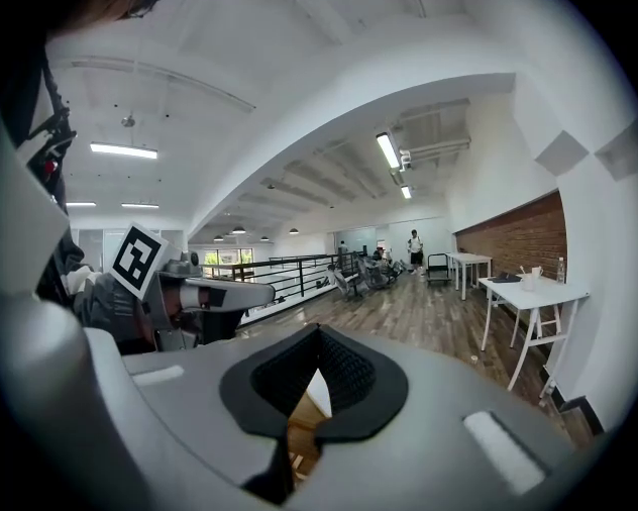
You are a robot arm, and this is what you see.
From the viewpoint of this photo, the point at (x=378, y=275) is 370.9 centimeters away.
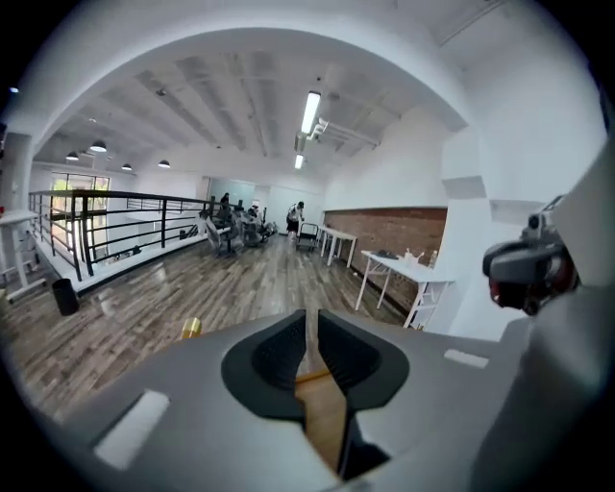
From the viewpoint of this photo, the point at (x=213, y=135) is 403.5 centimeters away.
